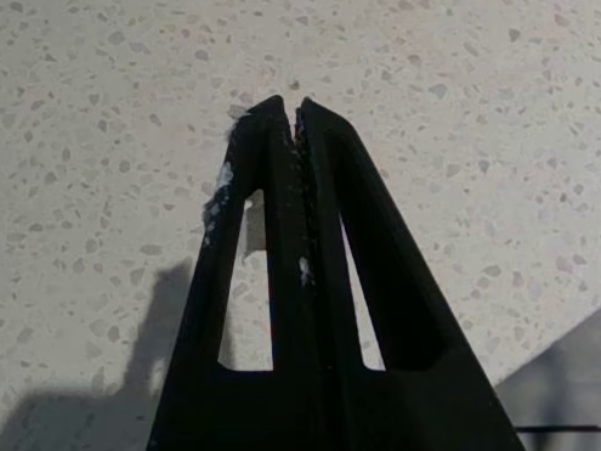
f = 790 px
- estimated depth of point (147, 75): 24 centimeters
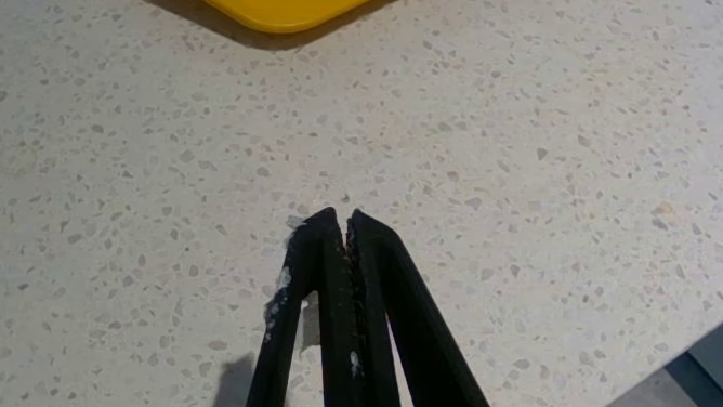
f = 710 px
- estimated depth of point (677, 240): 26 centimeters
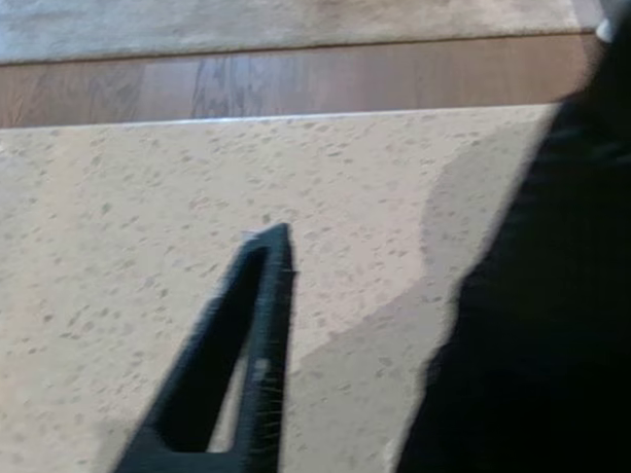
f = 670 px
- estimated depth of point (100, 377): 23 centimeters
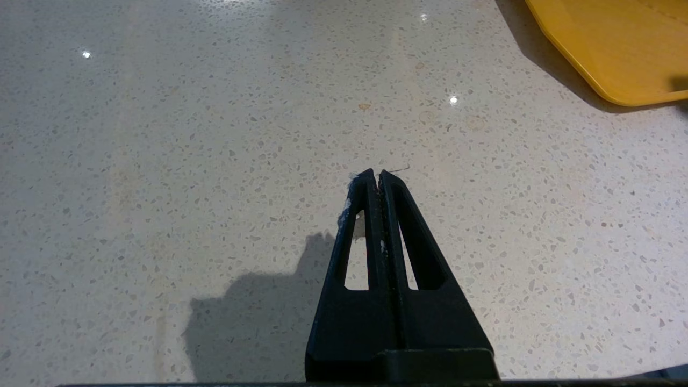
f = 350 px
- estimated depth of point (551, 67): 28 centimeters
